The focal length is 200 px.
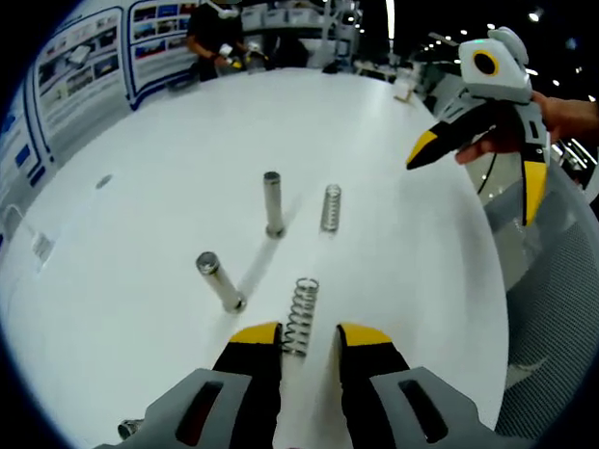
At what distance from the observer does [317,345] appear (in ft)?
0.374

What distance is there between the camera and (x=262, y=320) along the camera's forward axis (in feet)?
0.408

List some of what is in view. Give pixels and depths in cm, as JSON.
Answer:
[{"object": "spring", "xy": [300, 316], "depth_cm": 12.7}]

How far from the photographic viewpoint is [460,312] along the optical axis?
122mm

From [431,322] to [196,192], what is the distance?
0.259 m

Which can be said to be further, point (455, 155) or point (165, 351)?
point (455, 155)

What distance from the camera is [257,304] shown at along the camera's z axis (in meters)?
0.131

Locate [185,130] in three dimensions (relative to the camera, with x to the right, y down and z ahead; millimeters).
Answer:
(-230, -190, 336)

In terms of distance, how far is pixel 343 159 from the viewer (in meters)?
0.263

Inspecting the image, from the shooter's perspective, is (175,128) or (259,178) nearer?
(259,178)

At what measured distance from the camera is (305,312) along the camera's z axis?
129mm

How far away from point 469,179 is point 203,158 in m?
0.444

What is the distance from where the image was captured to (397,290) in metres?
0.140

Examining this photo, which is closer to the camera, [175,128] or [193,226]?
[193,226]

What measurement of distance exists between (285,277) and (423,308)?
112mm

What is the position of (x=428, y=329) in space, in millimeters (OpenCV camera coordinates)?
(97, 79, 117)

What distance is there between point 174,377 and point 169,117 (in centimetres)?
59.1

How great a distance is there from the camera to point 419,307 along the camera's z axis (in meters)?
0.129
